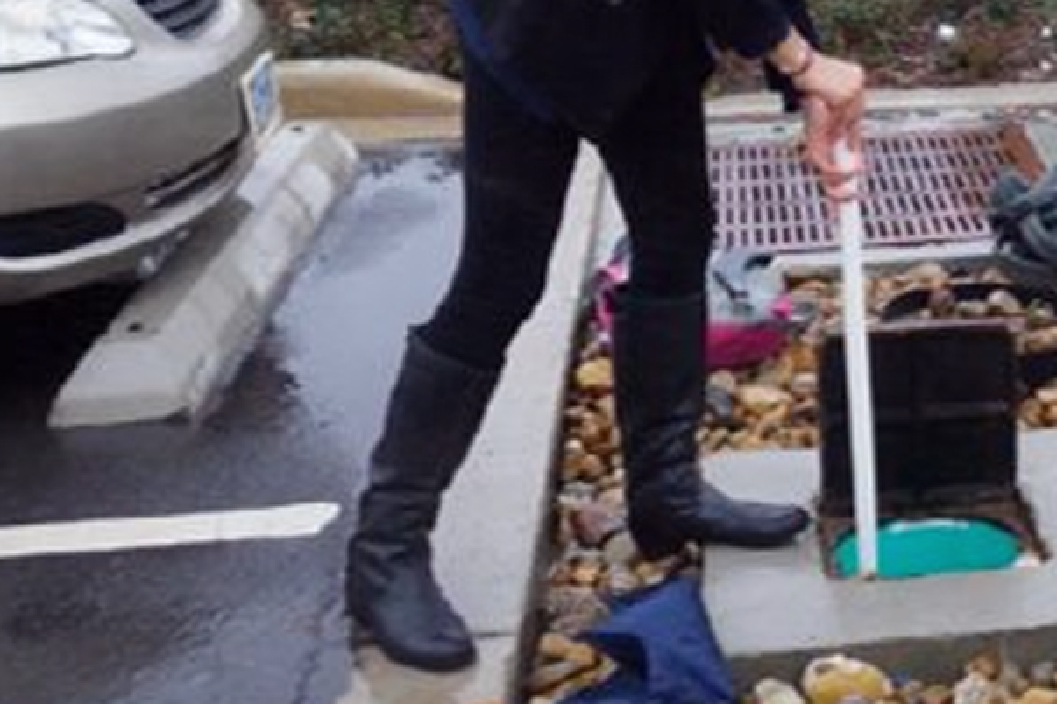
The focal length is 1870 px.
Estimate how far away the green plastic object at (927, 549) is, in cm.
306.1
